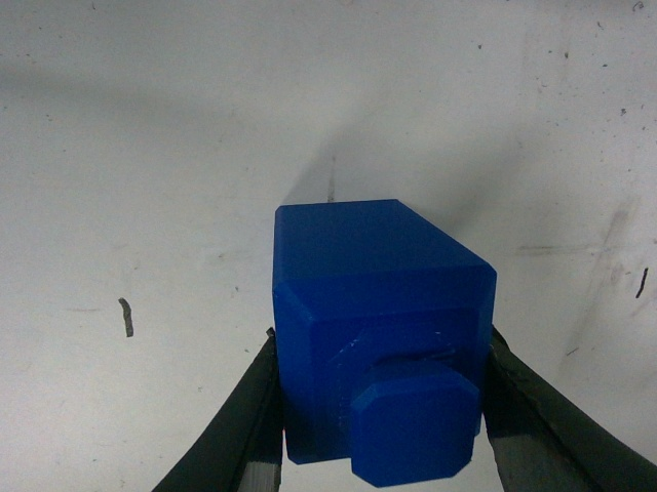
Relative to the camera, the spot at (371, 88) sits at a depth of 137 millimetres.
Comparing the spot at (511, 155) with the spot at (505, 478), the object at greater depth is the spot at (511, 155).
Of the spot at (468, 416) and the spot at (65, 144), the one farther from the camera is the spot at (65, 144).
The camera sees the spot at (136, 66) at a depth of 124 millimetres.
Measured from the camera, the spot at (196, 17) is 122 millimetres away.
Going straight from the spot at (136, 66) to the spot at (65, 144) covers 33 millimetres.
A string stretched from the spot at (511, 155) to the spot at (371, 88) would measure 60 millimetres.
